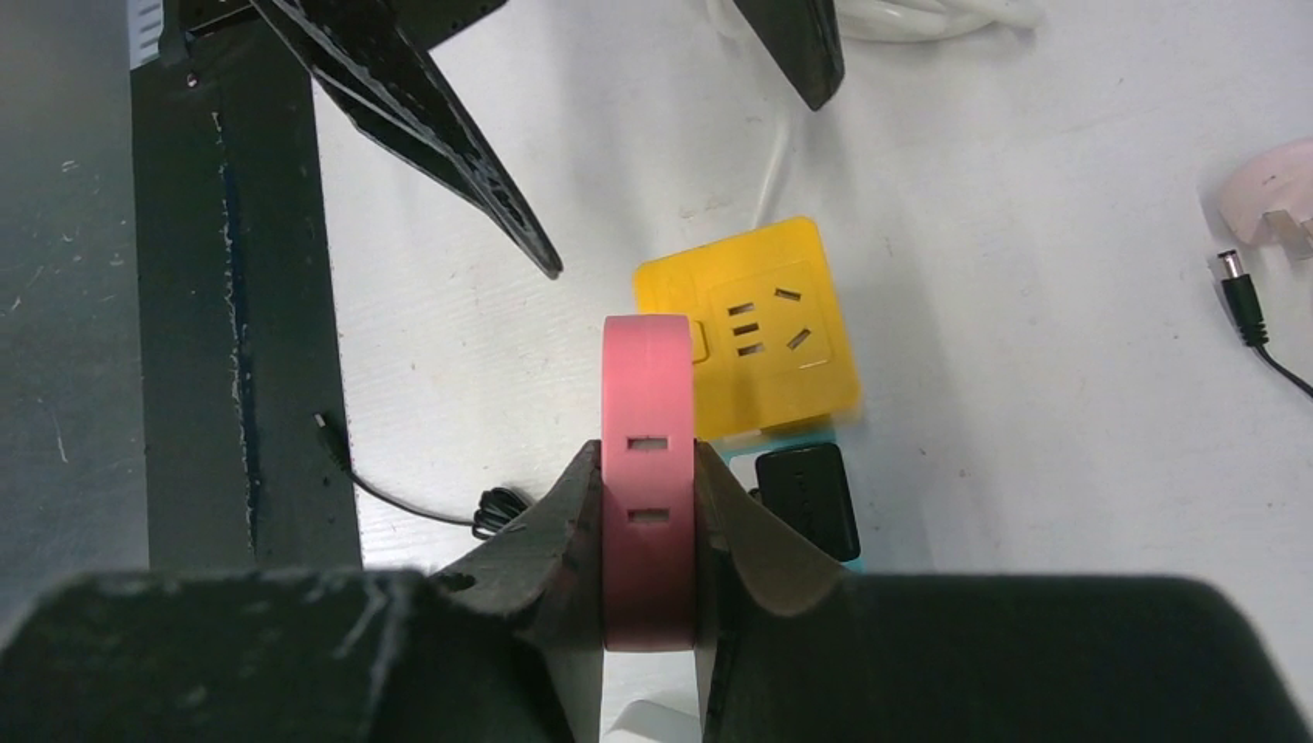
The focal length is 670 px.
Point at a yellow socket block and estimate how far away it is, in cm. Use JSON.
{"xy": [750, 285], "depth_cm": 19.0}
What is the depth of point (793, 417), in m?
0.181
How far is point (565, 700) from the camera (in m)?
0.083
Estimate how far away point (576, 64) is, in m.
0.319
